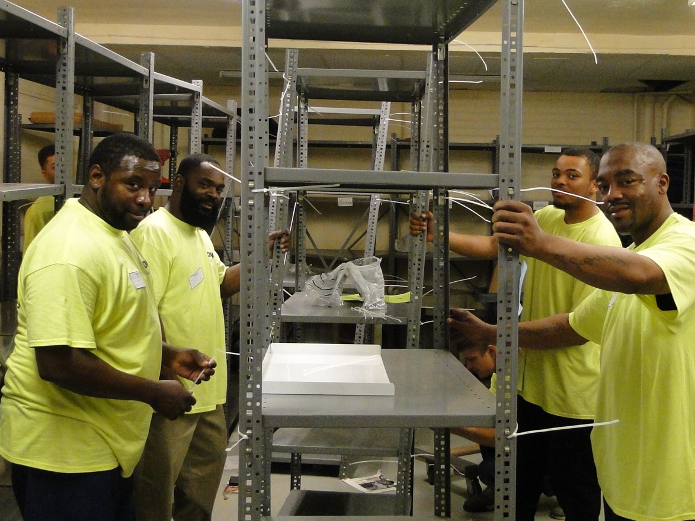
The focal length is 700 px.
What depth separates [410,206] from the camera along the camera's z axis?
2737 mm

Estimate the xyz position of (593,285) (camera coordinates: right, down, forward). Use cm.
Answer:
(55, 6, 152)

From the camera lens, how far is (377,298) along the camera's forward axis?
135 inches

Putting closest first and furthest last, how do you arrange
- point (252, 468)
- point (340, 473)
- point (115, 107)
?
point (252, 468) < point (340, 473) < point (115, 107)

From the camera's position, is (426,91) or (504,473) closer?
(504,473)

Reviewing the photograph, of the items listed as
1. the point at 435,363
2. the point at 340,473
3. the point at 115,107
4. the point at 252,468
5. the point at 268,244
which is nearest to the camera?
the point at 252,468

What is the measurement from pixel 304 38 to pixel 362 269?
1628 mm

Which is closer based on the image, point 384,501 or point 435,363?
point 435,363

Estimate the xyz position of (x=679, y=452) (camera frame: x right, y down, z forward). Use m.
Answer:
(0.82, 0.47, 1.70)

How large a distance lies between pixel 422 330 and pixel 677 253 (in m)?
4.67

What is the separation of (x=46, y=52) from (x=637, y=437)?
2.57 m

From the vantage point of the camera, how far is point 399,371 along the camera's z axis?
1.83 m

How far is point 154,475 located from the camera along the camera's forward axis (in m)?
2.67

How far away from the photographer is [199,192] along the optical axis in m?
2.72

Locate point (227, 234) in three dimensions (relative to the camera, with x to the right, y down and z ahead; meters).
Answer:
(-0.74, -0.17, 4.40)

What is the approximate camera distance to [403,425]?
1.42m

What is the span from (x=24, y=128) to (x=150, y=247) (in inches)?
131

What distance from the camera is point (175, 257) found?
104 inches

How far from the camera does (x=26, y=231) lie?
148 inches

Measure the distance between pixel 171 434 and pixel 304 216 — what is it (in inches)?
70.9

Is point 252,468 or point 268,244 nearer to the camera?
point 252,468

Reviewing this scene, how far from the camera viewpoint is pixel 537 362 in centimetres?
271

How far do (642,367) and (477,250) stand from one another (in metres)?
0.86
